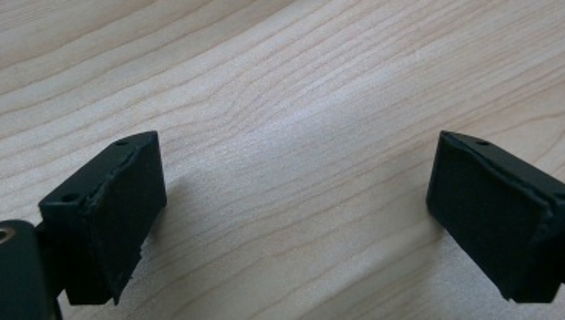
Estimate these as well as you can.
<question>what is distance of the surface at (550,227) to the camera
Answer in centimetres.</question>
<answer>6 centimeters or so.</answer>
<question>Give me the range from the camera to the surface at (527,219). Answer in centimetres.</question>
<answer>Around 7 centimeters.</answer>
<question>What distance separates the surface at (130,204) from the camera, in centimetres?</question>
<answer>About 8 centimeters from the camera.</answer>
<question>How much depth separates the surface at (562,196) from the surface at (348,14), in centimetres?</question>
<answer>About 8 centimeters.</answer>
